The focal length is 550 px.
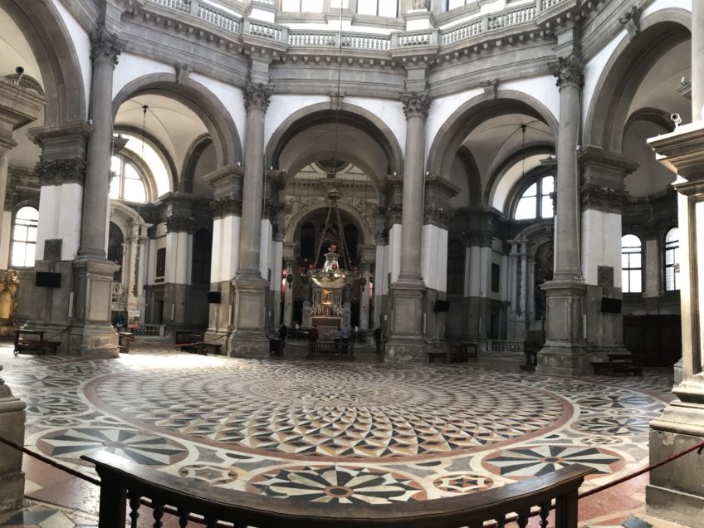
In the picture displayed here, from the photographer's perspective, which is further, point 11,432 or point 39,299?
point 39,299

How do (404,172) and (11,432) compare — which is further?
(404,172)

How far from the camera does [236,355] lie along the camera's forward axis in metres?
15.7

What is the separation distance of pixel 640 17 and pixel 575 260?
5.59m

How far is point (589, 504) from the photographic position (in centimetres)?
389

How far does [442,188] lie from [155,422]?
13.0 metres

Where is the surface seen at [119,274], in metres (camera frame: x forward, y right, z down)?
(25.18, -10.76, 0.48)

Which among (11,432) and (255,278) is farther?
(255,278)

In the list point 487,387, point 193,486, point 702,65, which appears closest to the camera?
point 193,486

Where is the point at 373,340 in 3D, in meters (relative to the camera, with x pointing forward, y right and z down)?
(27.43, 1.06, 3.86)

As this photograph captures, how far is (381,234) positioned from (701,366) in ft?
73.4

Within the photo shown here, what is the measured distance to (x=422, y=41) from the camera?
1706 cm

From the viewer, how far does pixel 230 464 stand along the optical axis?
4626 millimetres

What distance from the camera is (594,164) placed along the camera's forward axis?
544 inches

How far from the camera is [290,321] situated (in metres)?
32.6

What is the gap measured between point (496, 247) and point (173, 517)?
23728 millimetres

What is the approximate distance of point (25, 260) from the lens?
2167 centimetres

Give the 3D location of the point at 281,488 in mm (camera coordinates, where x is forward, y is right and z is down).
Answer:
(4080, -532, 1682)

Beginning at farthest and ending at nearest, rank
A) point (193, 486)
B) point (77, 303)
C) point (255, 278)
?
point (255, 278)
point (77, 303)
point (193, 486)

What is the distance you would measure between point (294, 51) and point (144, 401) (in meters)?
12.8

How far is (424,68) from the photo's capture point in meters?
16.9

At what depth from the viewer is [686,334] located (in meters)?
3.96

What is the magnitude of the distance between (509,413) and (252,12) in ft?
49.2
